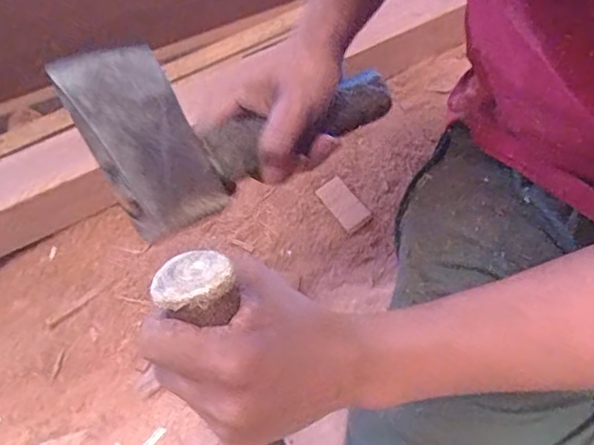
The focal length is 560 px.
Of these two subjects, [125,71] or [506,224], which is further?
[506,224]

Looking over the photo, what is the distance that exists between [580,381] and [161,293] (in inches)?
8.18

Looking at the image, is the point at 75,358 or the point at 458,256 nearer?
the point at 458,256

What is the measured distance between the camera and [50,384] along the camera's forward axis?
0.659m

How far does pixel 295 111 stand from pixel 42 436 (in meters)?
0.490

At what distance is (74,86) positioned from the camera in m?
0.324

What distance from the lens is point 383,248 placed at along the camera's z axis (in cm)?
69.3

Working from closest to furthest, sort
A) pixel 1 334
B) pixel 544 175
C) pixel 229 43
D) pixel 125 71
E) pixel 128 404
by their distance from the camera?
pixel 125 71
pixel 544 175
pixel 128 404
pixel 1 334
pixel 229 43

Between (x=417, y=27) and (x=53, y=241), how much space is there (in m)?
0.622

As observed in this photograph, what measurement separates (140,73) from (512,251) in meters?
0.273

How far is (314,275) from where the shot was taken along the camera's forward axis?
691 mm

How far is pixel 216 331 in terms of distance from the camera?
0.266 metres

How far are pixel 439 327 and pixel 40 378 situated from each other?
1.790ft

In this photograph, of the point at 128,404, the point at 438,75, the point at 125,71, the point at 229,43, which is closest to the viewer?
the point at 125,71

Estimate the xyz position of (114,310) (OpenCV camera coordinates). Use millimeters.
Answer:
(-222, 108, 690)

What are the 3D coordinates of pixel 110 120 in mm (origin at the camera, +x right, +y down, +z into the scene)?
(-108, -59, 327)

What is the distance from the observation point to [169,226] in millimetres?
327

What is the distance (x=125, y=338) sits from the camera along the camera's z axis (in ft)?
2.215

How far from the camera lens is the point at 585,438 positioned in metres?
0.365

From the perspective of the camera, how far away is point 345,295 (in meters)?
0.670

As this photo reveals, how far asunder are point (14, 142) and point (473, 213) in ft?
3.188

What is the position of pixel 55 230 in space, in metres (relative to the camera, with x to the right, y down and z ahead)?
(-0.324, 0.011, 0.765)
